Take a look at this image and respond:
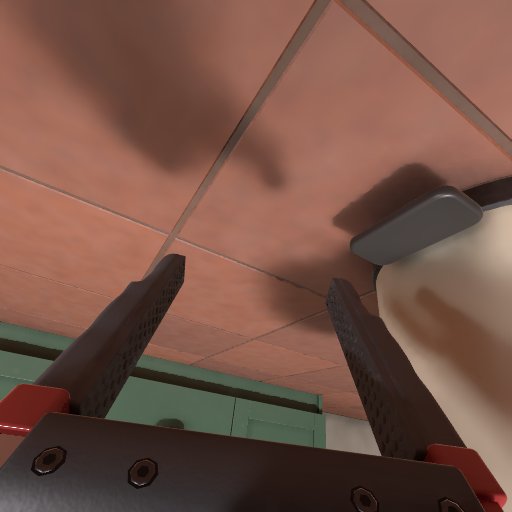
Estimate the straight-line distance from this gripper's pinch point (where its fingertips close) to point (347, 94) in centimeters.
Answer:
13.6

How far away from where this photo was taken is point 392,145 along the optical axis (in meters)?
0.224

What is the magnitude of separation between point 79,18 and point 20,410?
0.702ft

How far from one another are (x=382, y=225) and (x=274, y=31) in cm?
15.3

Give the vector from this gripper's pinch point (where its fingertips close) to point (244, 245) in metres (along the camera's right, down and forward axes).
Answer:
(-0.014, -0.026, 0.191)

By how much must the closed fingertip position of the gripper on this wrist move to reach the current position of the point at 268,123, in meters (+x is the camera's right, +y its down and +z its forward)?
(0.009, -0.111, 0.052)

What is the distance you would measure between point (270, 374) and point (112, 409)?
46.7 centimetres

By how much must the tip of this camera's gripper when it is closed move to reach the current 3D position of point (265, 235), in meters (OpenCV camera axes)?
(0.010, -0.037, 0.169)

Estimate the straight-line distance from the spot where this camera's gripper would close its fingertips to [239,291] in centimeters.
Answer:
30.6

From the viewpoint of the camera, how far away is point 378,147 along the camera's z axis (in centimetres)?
22.7

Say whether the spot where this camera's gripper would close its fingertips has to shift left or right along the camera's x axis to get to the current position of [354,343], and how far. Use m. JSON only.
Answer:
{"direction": "right", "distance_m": 0.039}

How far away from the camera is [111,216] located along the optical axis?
34.0cm

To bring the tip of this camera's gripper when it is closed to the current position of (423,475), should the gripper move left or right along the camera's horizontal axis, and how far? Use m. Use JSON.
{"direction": "right", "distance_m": 0.030}

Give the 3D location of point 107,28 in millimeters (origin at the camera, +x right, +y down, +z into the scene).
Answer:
(-89, -137, 179)

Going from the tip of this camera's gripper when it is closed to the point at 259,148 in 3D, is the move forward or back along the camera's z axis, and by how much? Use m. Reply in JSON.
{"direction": "forward", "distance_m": 0.072}

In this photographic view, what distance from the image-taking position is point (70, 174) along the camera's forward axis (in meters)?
0.290

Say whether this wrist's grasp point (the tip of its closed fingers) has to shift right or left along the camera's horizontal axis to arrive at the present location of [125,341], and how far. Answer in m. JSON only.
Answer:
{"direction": "left", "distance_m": 0.041}

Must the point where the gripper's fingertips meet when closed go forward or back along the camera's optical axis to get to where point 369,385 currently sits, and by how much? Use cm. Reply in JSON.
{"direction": "back", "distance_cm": 6.6}

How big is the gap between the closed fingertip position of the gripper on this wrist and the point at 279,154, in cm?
12.3

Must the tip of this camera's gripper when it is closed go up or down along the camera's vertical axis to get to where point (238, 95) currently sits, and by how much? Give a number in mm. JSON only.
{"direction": "up", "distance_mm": 124}
